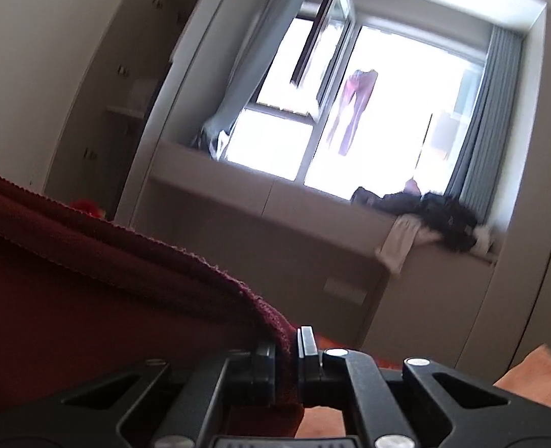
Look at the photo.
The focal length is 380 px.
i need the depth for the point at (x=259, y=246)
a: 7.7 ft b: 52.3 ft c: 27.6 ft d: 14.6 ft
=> a
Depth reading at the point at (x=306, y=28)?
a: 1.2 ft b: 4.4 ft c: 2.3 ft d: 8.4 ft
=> d
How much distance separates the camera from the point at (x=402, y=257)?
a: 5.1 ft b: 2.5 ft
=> a
